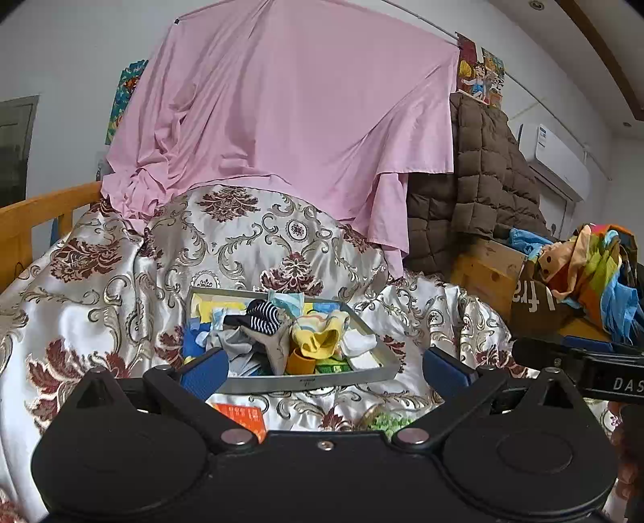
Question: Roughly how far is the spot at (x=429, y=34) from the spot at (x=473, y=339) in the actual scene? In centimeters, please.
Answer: Approx. 139.9 cm

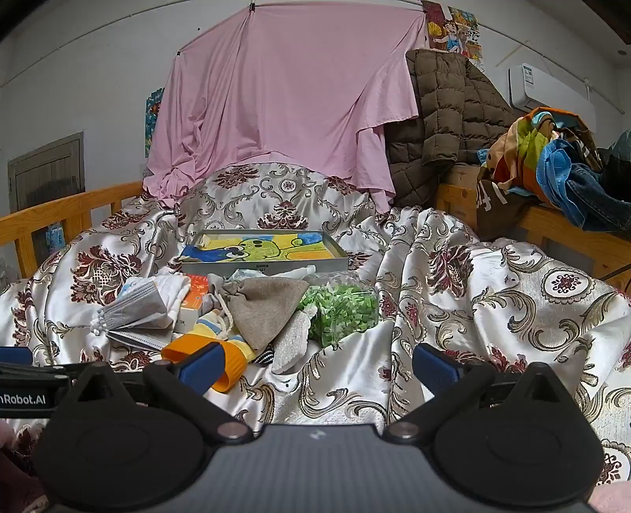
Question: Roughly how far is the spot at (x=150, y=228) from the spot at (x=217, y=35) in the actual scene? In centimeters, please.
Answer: Approx. 119.9 cm

